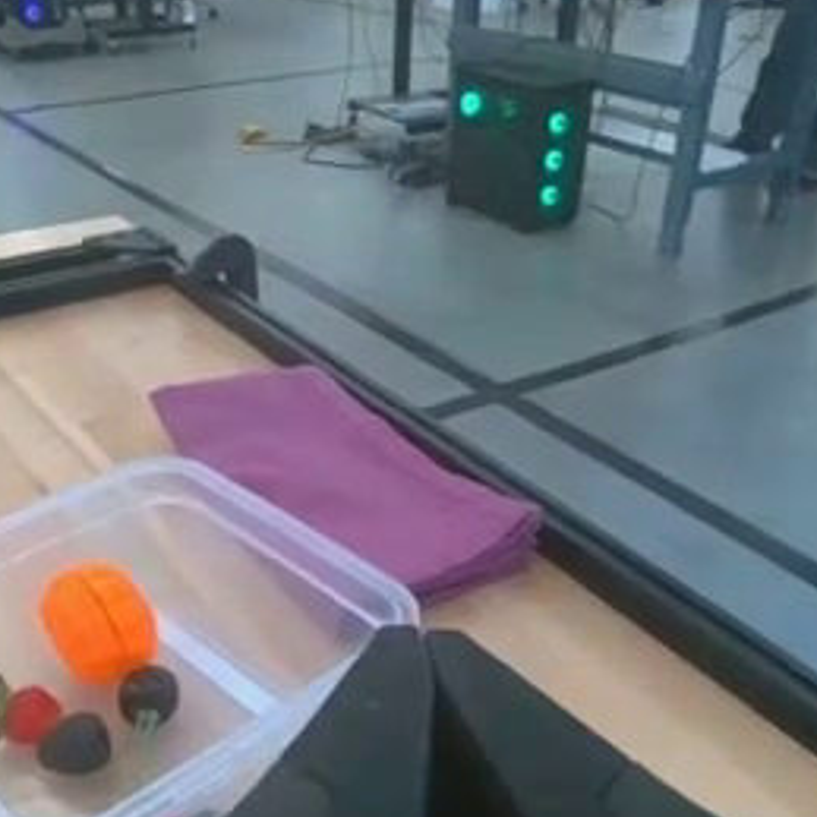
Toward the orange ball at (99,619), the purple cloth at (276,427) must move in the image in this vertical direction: down.
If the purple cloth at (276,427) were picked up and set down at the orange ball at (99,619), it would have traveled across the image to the left.
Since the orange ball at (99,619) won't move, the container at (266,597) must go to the left in the image to meet it.
